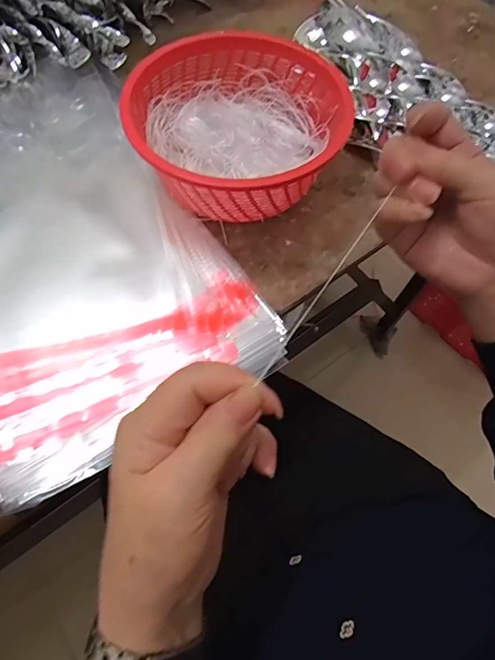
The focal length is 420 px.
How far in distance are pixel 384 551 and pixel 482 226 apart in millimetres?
279

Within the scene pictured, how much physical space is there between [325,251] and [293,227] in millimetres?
37

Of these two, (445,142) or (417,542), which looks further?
(417,542)

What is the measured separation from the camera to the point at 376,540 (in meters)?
0.369

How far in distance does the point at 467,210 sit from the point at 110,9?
1.550ft

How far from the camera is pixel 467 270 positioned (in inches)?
10.24

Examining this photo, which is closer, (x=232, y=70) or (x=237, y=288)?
(x=237, y=288)

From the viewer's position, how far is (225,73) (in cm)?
39.8

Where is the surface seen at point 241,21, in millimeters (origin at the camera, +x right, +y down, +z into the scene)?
(-8, -382, 523)

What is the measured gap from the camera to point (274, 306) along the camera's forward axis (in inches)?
13.56

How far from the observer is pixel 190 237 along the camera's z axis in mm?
362

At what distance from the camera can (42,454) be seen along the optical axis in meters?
0.281

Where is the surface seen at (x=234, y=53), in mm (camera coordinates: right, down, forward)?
(-12, -254, 386)

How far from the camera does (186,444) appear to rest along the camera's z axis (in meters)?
0.185

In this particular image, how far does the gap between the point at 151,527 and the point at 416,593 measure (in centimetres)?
28.3

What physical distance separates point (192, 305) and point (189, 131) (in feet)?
0.544

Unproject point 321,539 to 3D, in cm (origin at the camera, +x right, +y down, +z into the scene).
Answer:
(6.5, 18.5, 37.4)

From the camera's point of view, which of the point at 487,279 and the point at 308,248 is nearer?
the point at 487,279

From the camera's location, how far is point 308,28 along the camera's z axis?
0.430m

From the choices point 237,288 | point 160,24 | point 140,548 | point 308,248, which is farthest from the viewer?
point 160,24

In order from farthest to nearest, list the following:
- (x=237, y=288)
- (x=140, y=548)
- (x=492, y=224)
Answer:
(x=237, y=288), (x=492, y=224), (x=140, y=548)

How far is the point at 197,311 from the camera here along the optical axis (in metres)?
0.322

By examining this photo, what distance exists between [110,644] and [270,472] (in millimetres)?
101
